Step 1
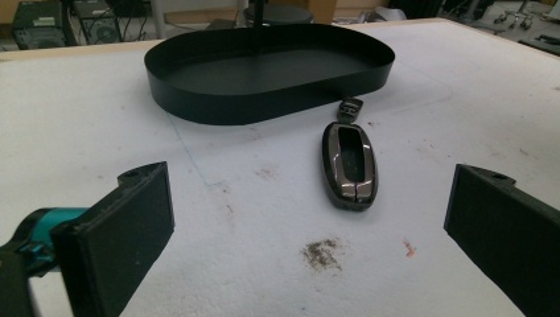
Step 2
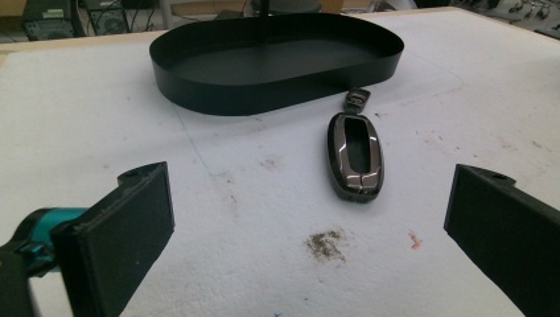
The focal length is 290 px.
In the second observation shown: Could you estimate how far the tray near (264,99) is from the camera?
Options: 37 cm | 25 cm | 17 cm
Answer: 25 cm
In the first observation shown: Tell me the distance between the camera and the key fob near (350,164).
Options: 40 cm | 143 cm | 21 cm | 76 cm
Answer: 21 cm
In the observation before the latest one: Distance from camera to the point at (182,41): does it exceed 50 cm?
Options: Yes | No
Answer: No
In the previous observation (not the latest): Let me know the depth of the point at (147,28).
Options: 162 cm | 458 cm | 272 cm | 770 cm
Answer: 162 cm
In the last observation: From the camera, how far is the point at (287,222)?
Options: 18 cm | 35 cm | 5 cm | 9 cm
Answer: 18 cm
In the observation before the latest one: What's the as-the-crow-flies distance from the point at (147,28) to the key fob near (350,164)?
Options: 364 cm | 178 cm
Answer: 178 cm
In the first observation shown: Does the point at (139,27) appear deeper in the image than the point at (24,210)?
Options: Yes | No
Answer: Yes
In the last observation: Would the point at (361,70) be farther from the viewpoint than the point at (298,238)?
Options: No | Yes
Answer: Yes
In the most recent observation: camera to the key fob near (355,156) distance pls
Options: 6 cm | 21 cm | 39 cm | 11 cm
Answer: 21 cm
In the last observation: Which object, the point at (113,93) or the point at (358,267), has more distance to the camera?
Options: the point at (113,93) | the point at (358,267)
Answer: the point at (113,93)
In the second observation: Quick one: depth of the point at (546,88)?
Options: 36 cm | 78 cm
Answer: 36 cm
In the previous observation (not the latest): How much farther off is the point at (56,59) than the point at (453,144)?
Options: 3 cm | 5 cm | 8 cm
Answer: 5 cm
